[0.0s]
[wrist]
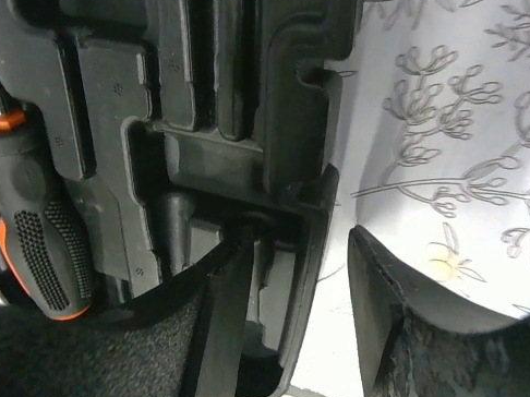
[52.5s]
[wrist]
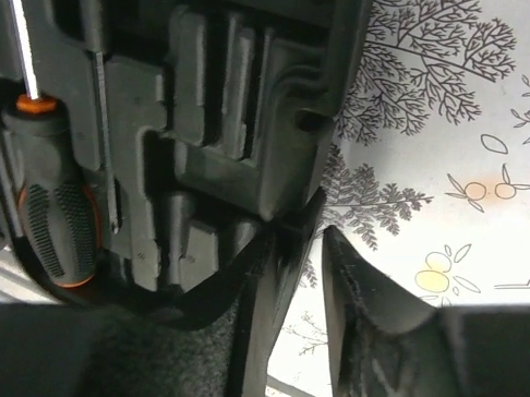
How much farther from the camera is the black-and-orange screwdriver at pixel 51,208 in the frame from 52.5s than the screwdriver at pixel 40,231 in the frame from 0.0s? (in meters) 0.026 m.
